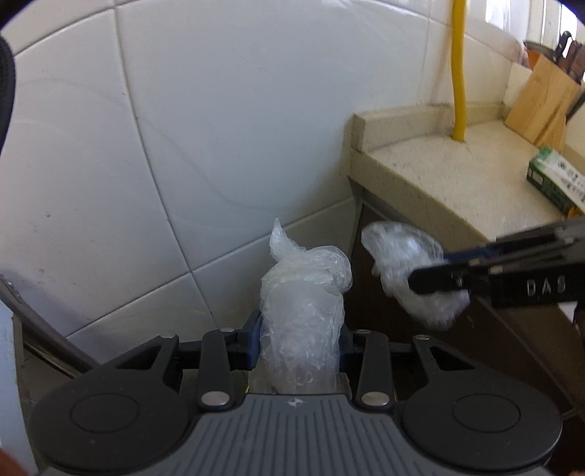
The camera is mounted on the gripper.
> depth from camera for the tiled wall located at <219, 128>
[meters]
0.190 meters.
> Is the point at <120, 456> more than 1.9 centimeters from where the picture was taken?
Yes
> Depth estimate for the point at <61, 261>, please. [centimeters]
16.5 centimeters, roughly.
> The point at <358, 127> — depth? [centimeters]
26.1 centimeters, roughly.
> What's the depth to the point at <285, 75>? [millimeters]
187 millimeters.
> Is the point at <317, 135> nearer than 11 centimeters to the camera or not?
No
